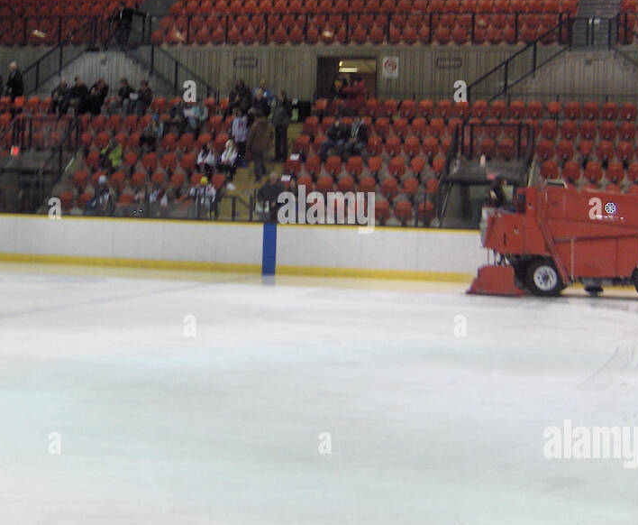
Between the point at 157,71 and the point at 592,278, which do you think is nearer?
the point at 592,278

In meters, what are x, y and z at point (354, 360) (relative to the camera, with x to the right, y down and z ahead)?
(0.28, 0.78, 9.91)

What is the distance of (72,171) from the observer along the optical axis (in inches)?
829

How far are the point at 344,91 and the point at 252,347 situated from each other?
13.0 m

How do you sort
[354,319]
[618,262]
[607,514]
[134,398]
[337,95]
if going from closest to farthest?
1. [607,514]
2. [134,398]
3. [354,319]
4. [618,262]
5. [337,95]

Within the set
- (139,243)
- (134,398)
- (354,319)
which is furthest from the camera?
(139,243)

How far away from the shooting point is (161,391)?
826 centimetres

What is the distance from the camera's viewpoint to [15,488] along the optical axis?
5607 millimetres

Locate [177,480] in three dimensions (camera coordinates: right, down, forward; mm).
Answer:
(-658, 1009, 5802)

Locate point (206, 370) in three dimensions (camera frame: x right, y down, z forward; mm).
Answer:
(-825, 792, 9200)

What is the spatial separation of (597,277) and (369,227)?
12.8ft

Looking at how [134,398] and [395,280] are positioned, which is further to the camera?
[395,280]

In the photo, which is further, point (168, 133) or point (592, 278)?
point (168, 133)

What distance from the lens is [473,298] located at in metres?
15.7

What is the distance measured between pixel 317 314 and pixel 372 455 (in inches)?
275

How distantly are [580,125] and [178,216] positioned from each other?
694 centimetres

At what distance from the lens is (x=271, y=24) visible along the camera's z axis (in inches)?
1031

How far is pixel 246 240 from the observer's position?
1911 cm

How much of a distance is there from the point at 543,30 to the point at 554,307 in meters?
11.1

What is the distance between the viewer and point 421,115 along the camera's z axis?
21.9 metres

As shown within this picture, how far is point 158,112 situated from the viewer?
22948 mm

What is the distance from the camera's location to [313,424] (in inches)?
285

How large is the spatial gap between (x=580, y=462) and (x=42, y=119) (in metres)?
17.0
